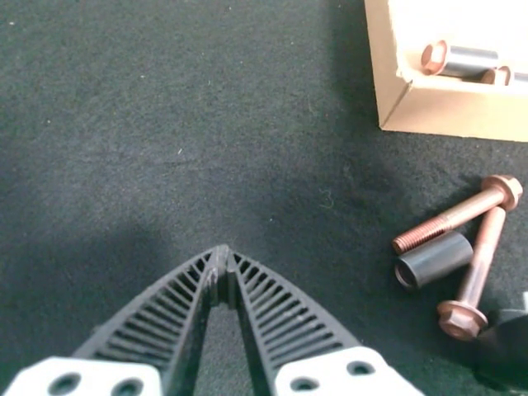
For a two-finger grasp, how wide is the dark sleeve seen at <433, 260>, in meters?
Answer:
about 0.016m
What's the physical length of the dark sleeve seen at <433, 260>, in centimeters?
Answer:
about 3.7cm
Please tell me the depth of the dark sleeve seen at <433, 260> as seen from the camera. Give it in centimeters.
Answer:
about 16.9cm
